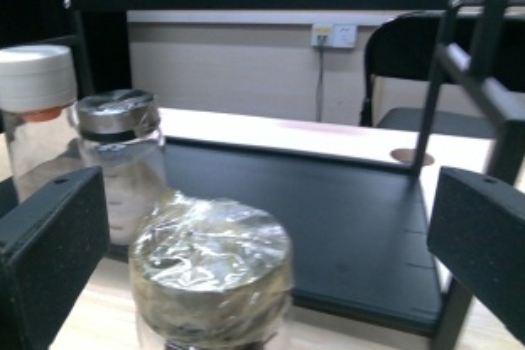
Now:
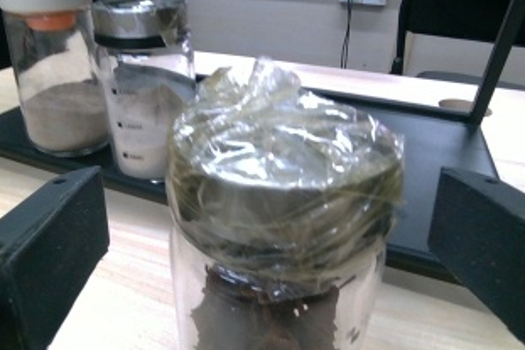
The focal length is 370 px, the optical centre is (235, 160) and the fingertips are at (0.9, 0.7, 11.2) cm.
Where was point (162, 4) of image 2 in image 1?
[135, 104]
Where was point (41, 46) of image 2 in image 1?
[33, 134]
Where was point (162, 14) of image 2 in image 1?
[135, 113]
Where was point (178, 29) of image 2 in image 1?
[148, 123]
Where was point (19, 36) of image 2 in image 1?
[15, 129]
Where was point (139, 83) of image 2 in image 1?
[118, 162]
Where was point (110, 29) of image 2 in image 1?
[92, 127]
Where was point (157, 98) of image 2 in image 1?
[135, 173]
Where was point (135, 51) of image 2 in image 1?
[114, 143]
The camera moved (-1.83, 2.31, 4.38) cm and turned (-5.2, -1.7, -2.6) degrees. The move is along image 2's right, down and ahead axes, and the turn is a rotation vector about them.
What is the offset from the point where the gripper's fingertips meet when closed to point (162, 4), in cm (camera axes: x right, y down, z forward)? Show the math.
Same point in image 1: (135, 104)
Lens distortion: small
Corrected for the turn = (135, 104) rotated by (5.2, 1.7, 2.6) degrees = (148, 65)
Disparity in y = 65 − 4 = 61 px
Pixels from centre = 65 − 160 = -95 px
Depth = (focal length × move down − pixels from centre × move ahead) / disparity = (370 × 2.31 − (-95) × 4.38) / 61 = (854.7 − (-416.1)) / 61 = 1270.8 / 61 = 20.8 cm
Right of the camera = (x − centre x) × depth / focal length = (162 − 235) × 20.8 / 370 = -4.1 cm
Down from the camera = (y − centre y) × depth / focal length = (4 − 160) × 20.8 / 370 = -8.8 cm
Offset = (right, down, depth) − fingertips = (-4.1, -8.8, 20.8) − (0.9, 0.7, 11.2) = (-5.0, -9.5, 9.6) cm
If I closed now, would that point be between the fingertips? no
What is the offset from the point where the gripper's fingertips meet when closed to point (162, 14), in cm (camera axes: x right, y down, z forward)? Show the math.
Same point in image 1: (135, 113)
Lens distortion: small
Corrected for the turn = (135, 113) rotated by (5.2, 1.7, 2.6) degrees = (148, 75)
Disparity in y = 75 − 14 = 61 px
Pixels from centre = 75 − 160 = -85 px
Depth = (focal length × move down − pixels from centre × move ahead) / disparity = (370 × 2.31 − (-85) × 4.38) / 61 = (854.7 − (-372.3)) / 61 = 1227 / 61 = 20.1 cm
Right of the camera = (x − centre x) × depth / focal length = (162 − 235) × 20.1 / 370 = -4.0 cm
Down from the camera = (y − centre y) × depth / focal length = (14 − 160) × 20.1 / 370 = -7.9 cm
Offset = (right, down, depth) − fingertips = (-4.0, -7.9, 20.1) − (0.9, 0.7, 11.2) = (-4.9, -8.6, 8.9) cm
If I closed now, would that point be between the fingertips? no
